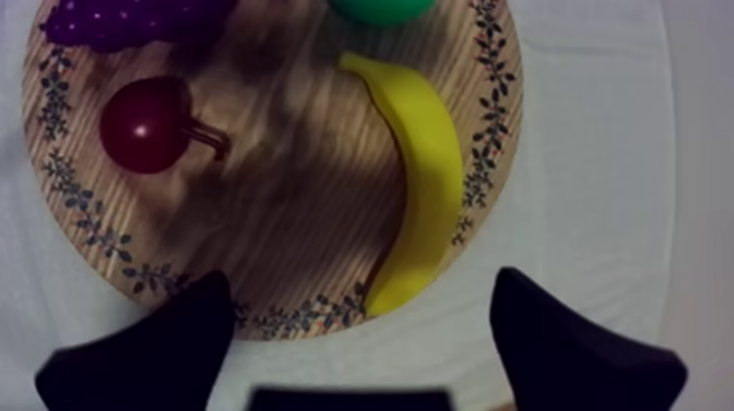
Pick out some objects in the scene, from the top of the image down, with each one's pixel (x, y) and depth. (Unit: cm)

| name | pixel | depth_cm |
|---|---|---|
| red toy cherry | [148, 125] | 16.7 |
| yellow toy banana | [424, 129] | 21.6 |
| round wooden board | [307, 203] | 23.6 |
| white cloth | [585, 208] | 30.7 |

